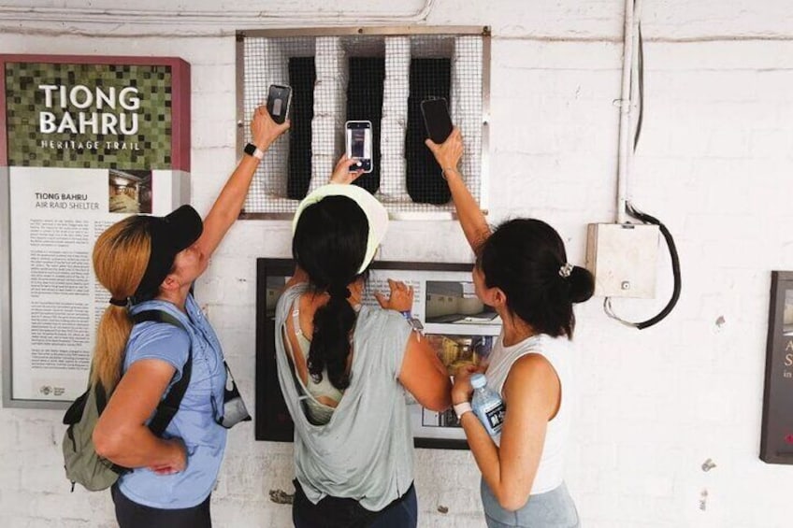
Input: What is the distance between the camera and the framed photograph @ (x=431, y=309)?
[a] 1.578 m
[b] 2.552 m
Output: [b] 2.552 m
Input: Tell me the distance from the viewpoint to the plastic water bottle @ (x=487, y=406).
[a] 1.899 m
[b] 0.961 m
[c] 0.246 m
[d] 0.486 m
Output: [a] 1.899 m
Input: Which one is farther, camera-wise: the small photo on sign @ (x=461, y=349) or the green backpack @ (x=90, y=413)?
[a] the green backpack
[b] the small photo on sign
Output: [b] the small photo on sign
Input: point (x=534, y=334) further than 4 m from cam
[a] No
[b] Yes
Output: [a] No
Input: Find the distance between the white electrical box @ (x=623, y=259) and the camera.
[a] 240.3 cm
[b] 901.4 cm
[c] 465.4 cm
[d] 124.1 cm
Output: [a] 240.3 cm
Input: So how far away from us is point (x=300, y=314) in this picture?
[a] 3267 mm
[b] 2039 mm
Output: [b] 2039 mm
